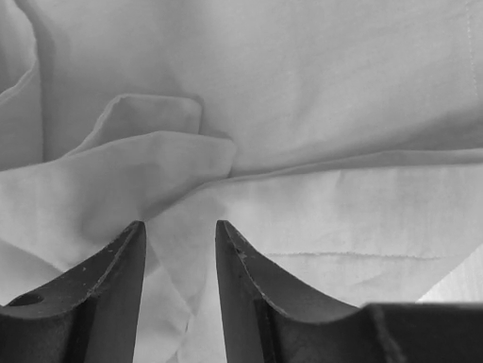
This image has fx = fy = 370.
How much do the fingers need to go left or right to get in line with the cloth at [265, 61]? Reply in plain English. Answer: Around 35 millimetres to the right.
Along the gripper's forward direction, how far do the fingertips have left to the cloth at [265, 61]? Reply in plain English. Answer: Something like 51 millimetres.
